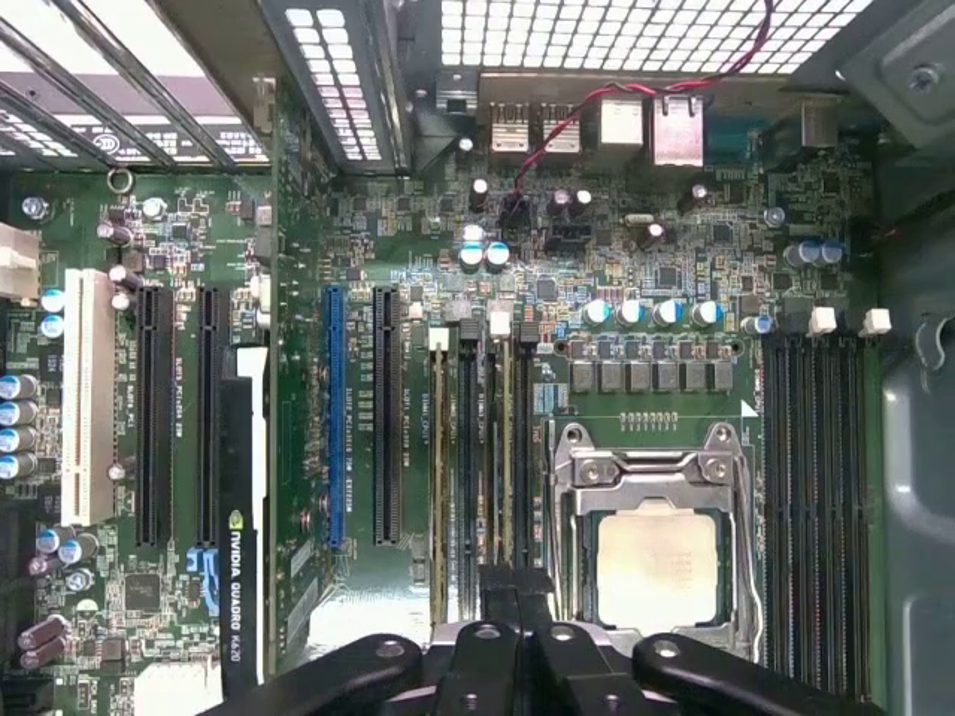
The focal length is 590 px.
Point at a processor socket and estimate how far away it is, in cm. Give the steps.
Position in the image: (655, 564)
Opposite edges: (555, 538), (754, 540)
Size in pixels = sqrt((754 - 555)**2 + (540 - 538)**2) = 199 px
True size ~ 7.2 cm
Depth = focal length * true size / size in pixels = 590 * 7.2 / 199 = 21.3 cm
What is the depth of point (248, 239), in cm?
21.4
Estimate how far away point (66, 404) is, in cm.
19.4
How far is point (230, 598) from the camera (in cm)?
14.2
